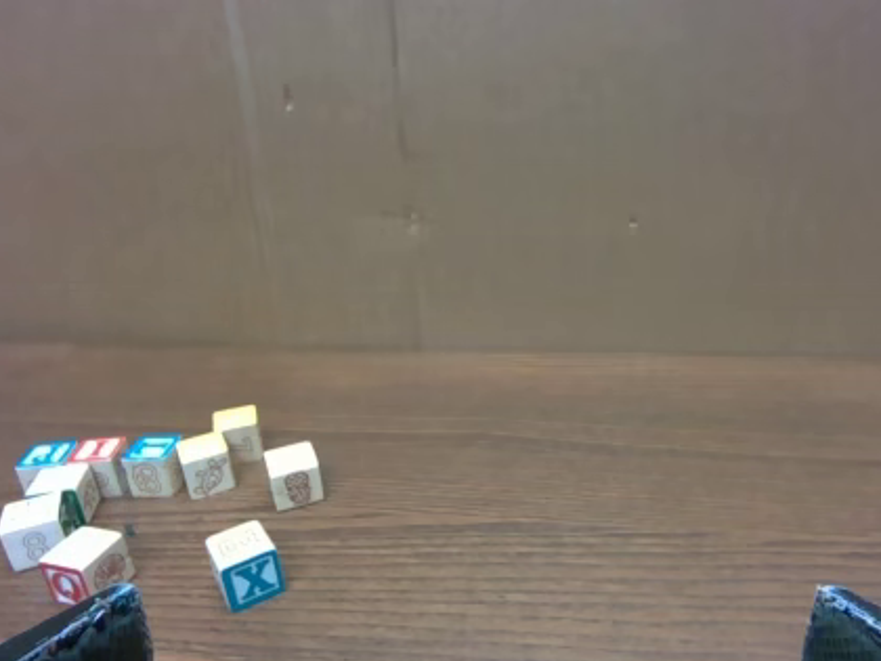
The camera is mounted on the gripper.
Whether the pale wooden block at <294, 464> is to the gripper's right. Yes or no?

no

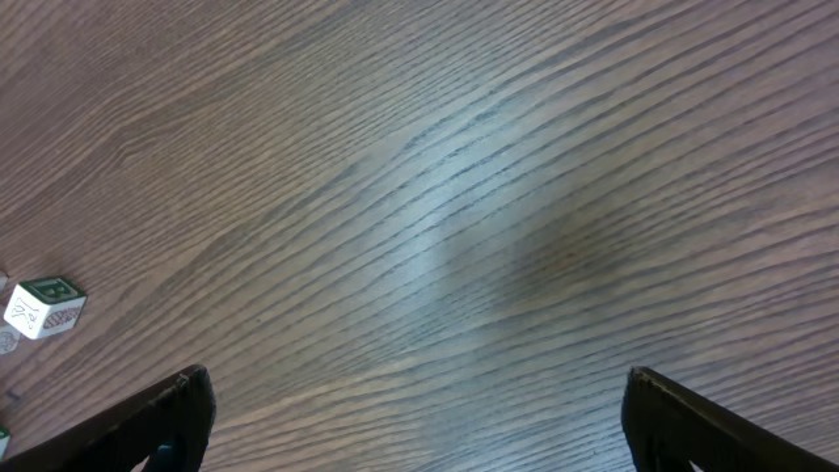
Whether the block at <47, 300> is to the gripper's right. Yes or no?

no

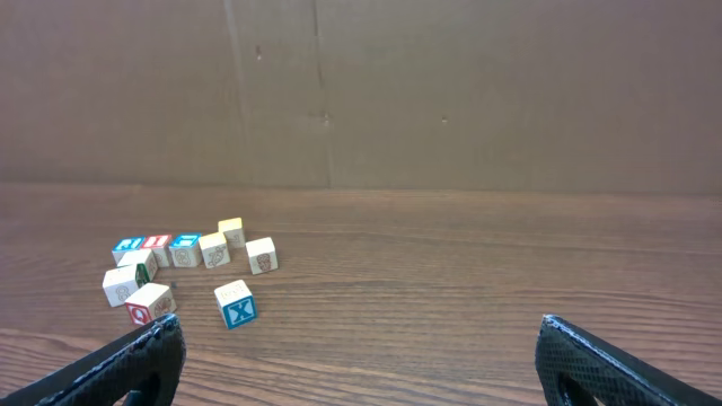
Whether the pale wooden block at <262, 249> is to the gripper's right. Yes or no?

no

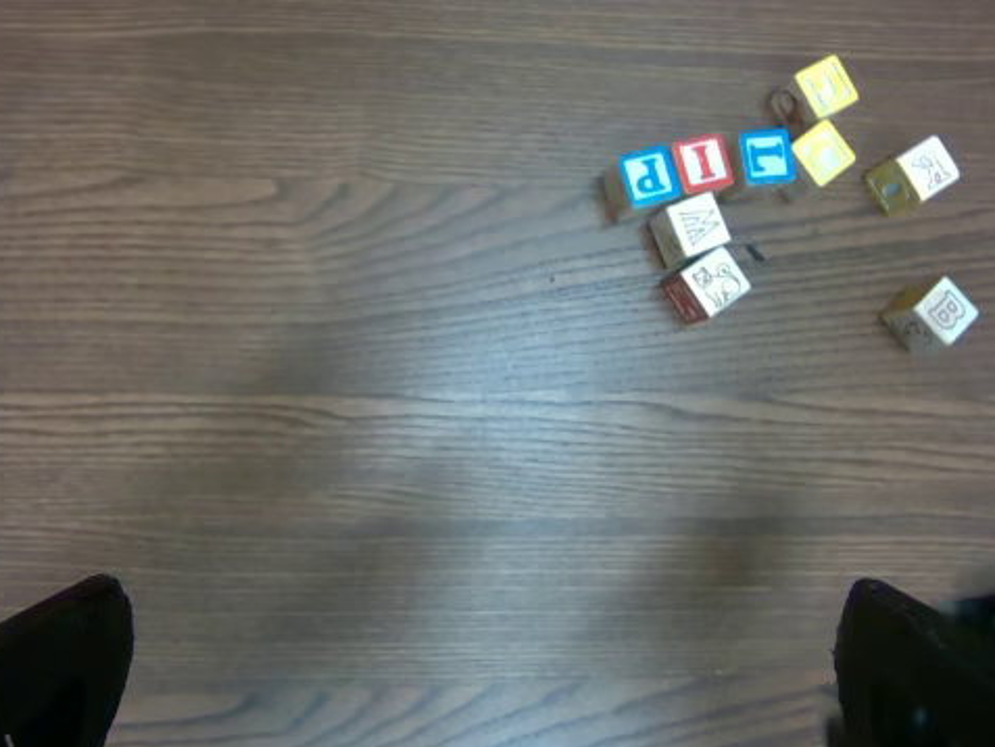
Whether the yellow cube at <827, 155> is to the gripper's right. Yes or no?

yes

